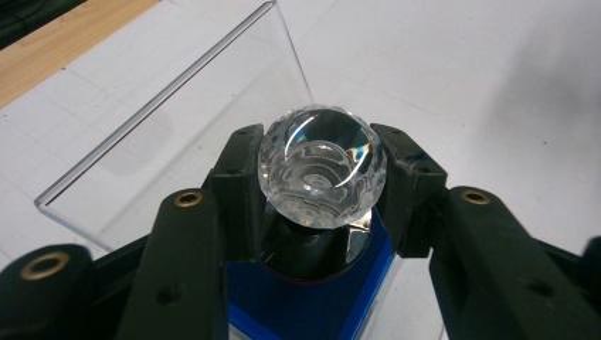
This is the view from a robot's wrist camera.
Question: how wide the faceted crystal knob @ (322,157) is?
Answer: 34mm.

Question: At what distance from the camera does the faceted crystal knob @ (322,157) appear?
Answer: 81mm.

